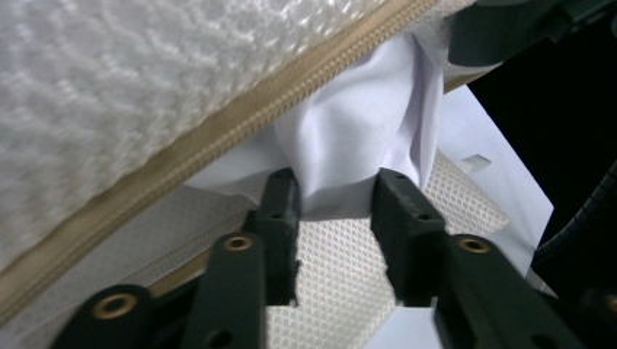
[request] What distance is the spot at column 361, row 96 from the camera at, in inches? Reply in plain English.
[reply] Relative to the camera, the spot at column 361, row 96 sits at a depth of 3.7in.
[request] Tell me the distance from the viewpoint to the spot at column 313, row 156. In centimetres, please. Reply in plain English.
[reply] Looking through the camera, the spot at column 313, row 156 is about 9.3cm away.
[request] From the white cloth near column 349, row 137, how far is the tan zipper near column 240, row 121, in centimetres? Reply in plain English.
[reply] From the white cloth near column 349, row 137 to the tan zipper near column 240, row 121 it is 3.3cm.
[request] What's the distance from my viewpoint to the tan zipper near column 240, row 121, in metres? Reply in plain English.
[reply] The camera sees the tan zipper near column 240, row 121 at a depth of 0.076m.
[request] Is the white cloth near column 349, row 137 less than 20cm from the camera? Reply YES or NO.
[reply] YES.
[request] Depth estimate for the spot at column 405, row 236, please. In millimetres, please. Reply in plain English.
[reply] The estimated depth of the spot at column 405, row 236 from the camera is 75mm.
